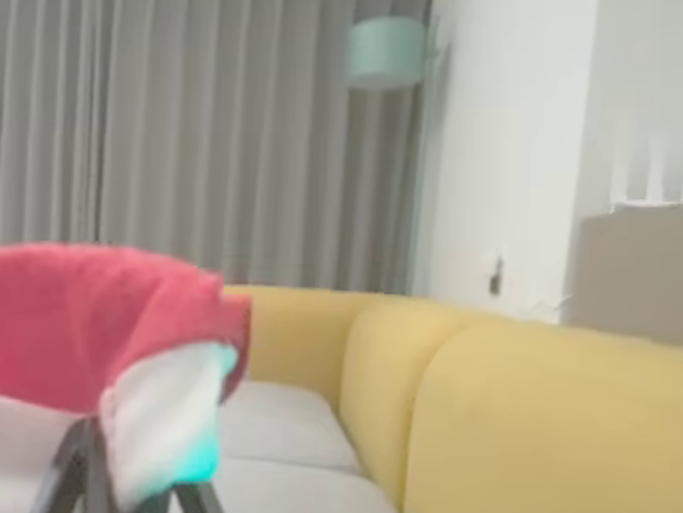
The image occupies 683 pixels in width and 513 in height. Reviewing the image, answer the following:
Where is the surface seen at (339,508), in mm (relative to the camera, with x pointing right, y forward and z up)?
(2, 1349, -410)

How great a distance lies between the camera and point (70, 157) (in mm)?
3765

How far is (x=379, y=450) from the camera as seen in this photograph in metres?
1.896

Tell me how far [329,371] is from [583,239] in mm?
1207

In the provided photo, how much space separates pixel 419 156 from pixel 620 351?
2.886 metres

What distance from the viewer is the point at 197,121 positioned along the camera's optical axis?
382.5cm

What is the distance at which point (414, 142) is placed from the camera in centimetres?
393.3

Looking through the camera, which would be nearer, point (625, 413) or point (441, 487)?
point (625, 413)

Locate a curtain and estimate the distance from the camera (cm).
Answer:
[82,124], 377.4 cm

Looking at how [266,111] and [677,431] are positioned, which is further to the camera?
[266,111]

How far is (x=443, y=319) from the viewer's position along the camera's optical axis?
1870 millimetres

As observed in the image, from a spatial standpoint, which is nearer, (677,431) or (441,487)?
(677,431)

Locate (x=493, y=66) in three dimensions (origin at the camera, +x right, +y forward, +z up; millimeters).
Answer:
(433, 2799, 565)

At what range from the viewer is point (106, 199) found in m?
3.775

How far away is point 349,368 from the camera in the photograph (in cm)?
264.5

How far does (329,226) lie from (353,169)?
0.877 ft

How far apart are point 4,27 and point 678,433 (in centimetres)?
372.5

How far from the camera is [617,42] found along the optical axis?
1.936m
